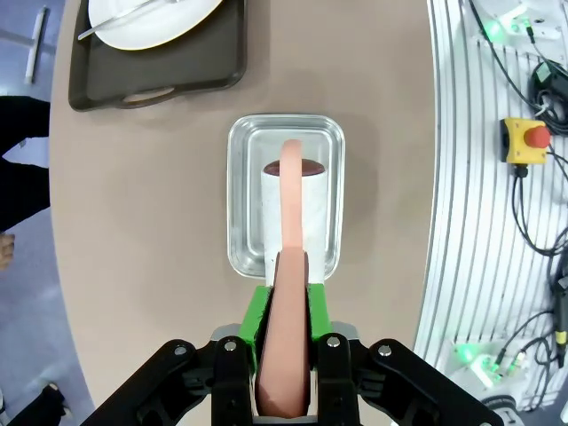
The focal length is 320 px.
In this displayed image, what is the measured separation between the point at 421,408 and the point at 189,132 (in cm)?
40.2

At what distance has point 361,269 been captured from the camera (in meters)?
0.406

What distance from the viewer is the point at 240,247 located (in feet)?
1.225

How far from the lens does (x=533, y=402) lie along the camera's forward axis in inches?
21.29

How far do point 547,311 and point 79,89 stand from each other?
982mm

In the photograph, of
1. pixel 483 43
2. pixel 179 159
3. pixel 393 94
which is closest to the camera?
pixel 393 94

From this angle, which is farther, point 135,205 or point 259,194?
point 135,205

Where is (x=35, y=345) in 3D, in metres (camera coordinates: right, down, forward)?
(-1.697, 0.876, 1.616)

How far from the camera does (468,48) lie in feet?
1.520

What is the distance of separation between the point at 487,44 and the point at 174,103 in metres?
0.558

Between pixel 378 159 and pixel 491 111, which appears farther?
pixel 491 111

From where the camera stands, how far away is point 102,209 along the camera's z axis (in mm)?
440

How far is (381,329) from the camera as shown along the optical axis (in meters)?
0.416

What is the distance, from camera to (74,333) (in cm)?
49.4

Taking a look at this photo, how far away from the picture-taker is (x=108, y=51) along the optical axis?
394mm

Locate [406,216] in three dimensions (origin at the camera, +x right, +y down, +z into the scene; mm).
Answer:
(156, -1, 388)

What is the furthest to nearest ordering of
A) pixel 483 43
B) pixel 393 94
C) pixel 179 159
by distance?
pixel 483 43 > pixel 179 159 > pixel 393 94

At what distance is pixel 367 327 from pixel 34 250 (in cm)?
185.9

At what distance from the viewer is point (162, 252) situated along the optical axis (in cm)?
43.7

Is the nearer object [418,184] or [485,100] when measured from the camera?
[418,184]

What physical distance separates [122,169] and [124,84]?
0.124 m

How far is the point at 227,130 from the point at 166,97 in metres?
0.090

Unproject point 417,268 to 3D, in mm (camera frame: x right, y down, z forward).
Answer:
(177, 66, 396)
